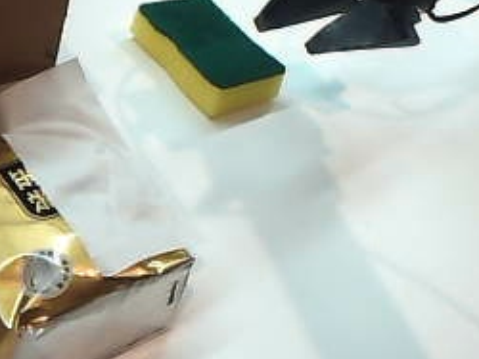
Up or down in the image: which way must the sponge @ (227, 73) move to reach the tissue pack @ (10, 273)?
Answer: Down
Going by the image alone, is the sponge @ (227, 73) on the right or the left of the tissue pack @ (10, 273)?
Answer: Right
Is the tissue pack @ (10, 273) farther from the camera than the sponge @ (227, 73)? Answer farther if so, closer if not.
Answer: Closer
